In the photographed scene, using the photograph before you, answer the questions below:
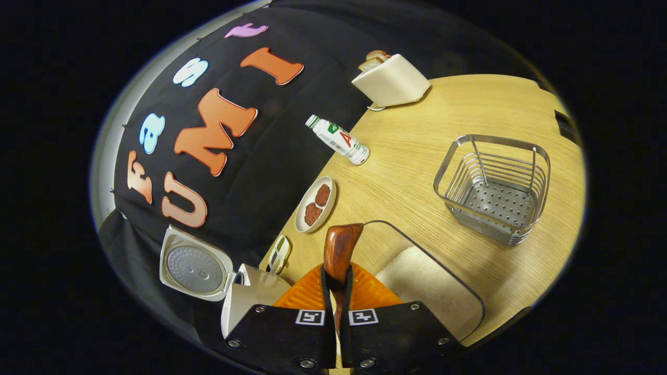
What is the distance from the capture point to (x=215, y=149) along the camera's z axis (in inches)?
21.88

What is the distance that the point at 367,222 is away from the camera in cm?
32.1

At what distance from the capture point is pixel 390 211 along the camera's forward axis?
11.20 inches

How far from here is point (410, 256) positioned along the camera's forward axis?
202 mm

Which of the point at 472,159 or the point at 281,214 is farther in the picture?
the point at 281,214

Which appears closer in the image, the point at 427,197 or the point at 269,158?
the point at 427,197

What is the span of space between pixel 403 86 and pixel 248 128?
58.5cm

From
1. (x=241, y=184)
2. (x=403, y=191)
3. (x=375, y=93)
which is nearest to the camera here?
(x=403, y=191)

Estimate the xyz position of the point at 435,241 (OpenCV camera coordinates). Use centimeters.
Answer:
(13.4, 7.8, 18.3)

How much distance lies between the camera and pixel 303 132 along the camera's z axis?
0.641m

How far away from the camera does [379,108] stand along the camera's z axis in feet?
1.704

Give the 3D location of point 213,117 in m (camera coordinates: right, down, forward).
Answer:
(-0.516, -0.349, 0.491)

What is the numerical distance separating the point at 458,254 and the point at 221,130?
2.702 feet

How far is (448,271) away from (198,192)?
3.038 ft

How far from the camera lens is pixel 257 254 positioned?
2.773ft

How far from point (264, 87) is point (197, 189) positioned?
604 mm

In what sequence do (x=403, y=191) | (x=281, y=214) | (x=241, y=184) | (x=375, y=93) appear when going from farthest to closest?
1. (x=281, y=214)
2. (x=241, y=184)
3. (x=375, y=93)
4. (x=403, y=191)

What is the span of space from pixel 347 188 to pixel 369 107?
45.1 cm

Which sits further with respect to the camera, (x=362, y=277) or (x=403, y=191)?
(x=403, y=191)

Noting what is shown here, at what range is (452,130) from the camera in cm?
23.8

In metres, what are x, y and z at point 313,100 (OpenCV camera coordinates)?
(-0.092, -0.421, 0.592)

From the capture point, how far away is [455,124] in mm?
234

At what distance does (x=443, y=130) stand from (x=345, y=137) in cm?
23.5
